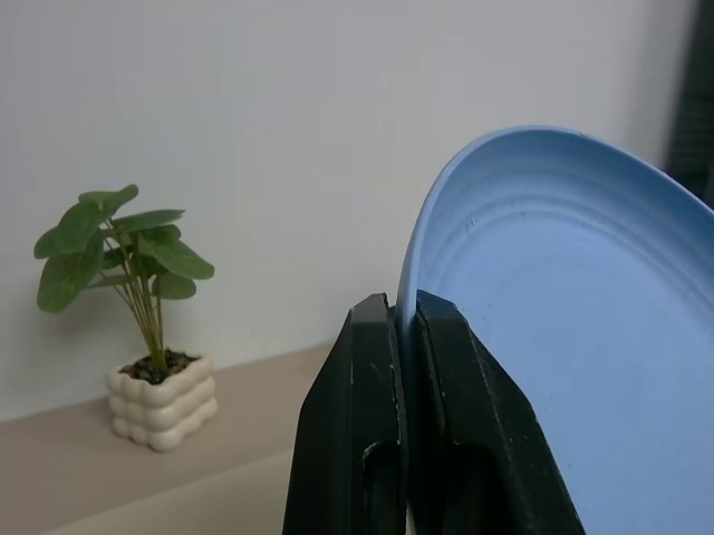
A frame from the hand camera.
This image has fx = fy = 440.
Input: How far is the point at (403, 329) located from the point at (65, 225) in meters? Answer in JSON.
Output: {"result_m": 0.405}
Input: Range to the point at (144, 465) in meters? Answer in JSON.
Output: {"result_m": 0.442}
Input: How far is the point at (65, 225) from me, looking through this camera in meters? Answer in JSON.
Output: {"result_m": 0.385}
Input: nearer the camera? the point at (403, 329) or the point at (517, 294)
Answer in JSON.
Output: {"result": "point at (403, 329)"}
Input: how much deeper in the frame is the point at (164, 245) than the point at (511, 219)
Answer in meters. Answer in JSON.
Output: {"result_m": 0.293}
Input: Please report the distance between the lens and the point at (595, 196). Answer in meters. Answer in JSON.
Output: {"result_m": 0.174}
